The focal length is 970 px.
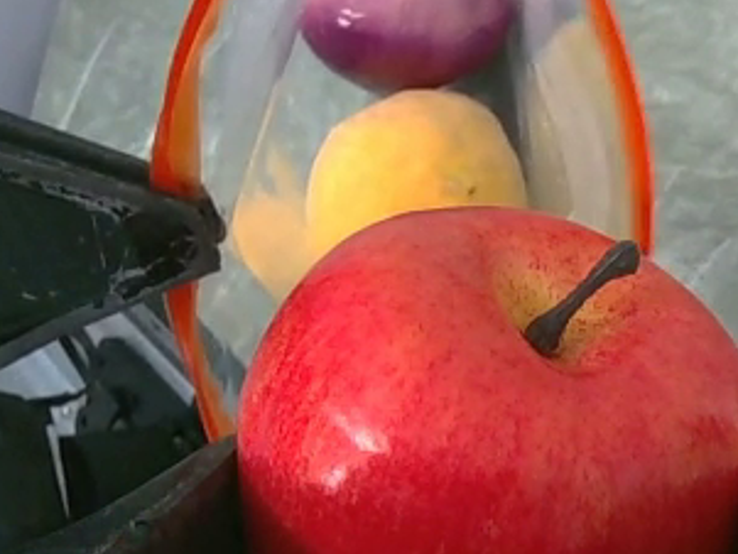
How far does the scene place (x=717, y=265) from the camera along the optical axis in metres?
0.309

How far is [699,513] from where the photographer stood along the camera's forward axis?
0.115 meters

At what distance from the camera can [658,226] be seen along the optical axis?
32.7cm

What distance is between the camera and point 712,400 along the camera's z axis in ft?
0.402

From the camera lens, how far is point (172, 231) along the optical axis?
0.566ft

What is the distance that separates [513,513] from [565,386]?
1.7 centimetres

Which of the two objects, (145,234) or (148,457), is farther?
(148,457)

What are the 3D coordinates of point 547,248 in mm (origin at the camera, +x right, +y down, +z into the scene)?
(26, -4, 140)

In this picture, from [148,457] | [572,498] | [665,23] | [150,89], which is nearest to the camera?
[572,498]

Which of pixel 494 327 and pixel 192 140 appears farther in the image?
pixel 192 140

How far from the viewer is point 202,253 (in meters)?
0.175

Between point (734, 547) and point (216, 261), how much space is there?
0.100 metres

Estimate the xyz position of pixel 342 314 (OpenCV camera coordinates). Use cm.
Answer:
(-0.3, 0.5, 12.6)

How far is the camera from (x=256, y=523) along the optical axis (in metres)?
0.127

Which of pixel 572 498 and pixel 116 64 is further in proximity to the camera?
pixel 116 64

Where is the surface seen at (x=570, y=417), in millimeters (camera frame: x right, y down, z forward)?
(24, 17, 113)

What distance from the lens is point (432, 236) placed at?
13.8 cm

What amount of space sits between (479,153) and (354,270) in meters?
0.204

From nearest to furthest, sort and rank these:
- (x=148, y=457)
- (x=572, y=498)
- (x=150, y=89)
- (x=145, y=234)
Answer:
1. (x=572, y=498)
2. (x=145, y=234)
3. (x=148, y=457)
4. (x=150, y=89)

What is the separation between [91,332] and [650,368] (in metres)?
0.487

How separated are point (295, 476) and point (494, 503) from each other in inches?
0.99

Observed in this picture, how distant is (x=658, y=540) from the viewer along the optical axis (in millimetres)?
112

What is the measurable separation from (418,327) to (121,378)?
450 millimetres
